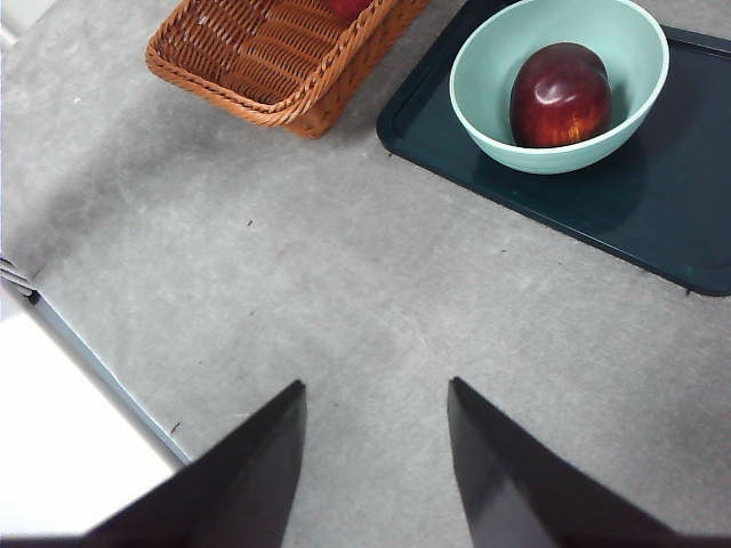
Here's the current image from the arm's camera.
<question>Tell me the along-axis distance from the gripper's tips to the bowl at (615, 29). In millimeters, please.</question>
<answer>In the pointing direction, the distance still to close between the jaws and the bowl at (615, 29) is 243 millimeters.</answer>
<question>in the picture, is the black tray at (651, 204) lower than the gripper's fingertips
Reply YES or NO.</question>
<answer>NO.</answer>
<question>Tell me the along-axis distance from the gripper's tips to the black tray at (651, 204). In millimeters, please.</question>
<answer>In the pointing direction, the distance still to close between the jaws and the black tray at (651, 204) is 195 millimeters.</answer>
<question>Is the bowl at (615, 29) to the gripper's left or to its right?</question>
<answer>The side of the gripper that the bowl at (615, 29) is on is the right.</answer>
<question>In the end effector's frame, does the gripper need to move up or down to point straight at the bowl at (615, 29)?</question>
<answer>For pointing at the bowl at (615, 29), the required vertical shift in the gripper's frame is up.</answer>
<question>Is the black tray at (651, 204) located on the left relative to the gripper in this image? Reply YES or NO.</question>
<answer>NO.</answer>
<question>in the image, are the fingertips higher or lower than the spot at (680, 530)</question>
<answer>The fingertips are higher in the image.</answer>
